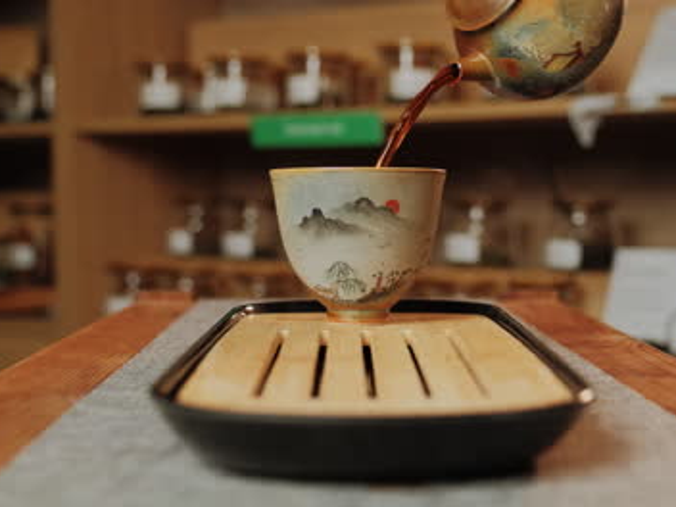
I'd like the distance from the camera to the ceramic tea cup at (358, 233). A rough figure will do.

56 centimeters

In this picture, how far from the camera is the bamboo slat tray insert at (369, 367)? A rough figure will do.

52 centimeters

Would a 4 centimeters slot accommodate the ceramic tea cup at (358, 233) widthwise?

no

